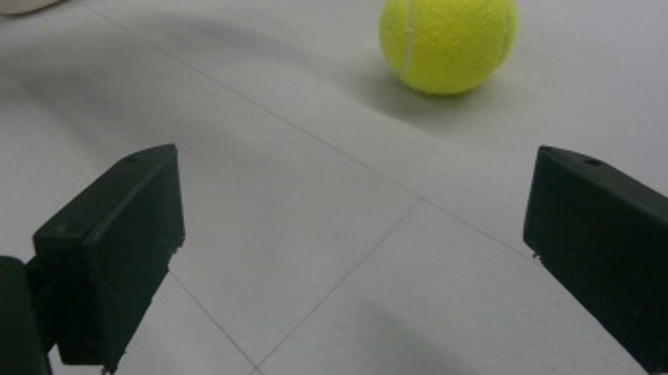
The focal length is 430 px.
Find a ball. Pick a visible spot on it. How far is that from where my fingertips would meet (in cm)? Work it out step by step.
Where the fingertips would meet: pixel (347, 170), depth ≈ 11.2 cm
Ball: pixel (448, 28), depth ≈ 19.0 cm
Forward = object depth − fingertip depth = 19.0 − 11.2 = 7.8 cm
Right of the fingertips ≈ 5.2 cm
Down from the fingertips ≈ -5.9 cm
Total distance = √(forward² + right² + down²) = √(7.8² + 5.2² + (-5.9)²) = 11.1 cm
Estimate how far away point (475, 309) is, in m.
0.143
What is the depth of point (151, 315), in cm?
15.3
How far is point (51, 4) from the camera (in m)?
0.373
